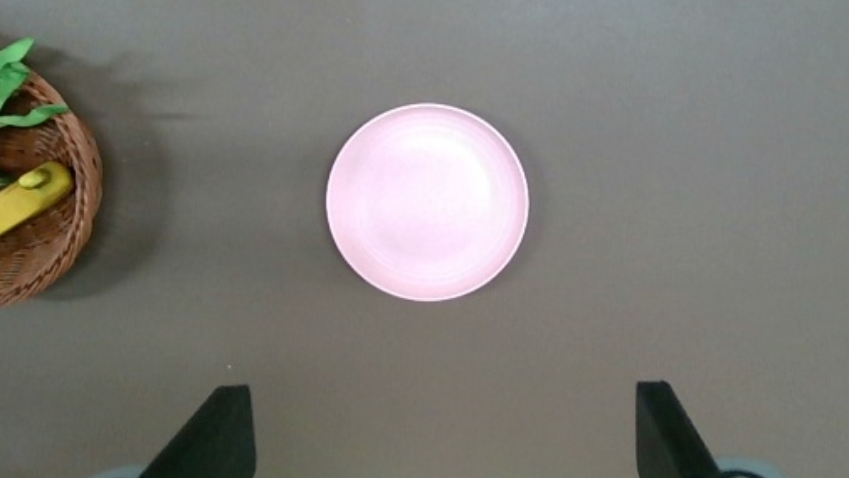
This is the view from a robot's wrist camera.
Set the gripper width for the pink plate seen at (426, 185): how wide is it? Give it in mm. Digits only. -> 196
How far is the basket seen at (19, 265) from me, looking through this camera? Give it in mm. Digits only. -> 623
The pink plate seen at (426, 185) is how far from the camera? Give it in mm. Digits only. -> 647
